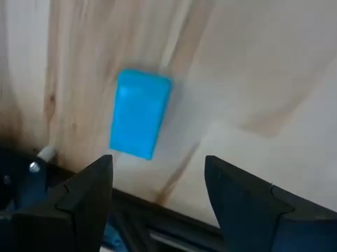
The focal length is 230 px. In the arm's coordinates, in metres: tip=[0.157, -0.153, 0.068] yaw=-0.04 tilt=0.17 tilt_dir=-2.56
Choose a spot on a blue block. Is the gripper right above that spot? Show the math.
Blue block: pixel (140, 114)
Spot straight below the gripper: (161, 117)
Offset right in the picture ~ -0.016 m
Offset up in the picture ~ 0.001 m
Picture right, in the arm's axes = (cos(yaw), sin(yaw)) = (cos(-0.04), sin(-0.04)) = (0.999, -0.040)
Picture up, in the arm's axes = (-sin(yaw), cos(yaw)) = (0.040, 0.999)
Move = offset right * picture right + offset up * picture up = -0.016 * (0.999, -0.040) + 0.001 * (0.040, 0.999) = (-0.016, 0.002) m
Target = tip + move = (0.157, -0.153) + (-0.016, 0.002) = (0.141, -0.151) m
Length of the move = sqrt((-0.016)**2 + 0.002**2) = 0.016 m
Lined up (within 0.02 m)? 0.016 < 0.02, so yes
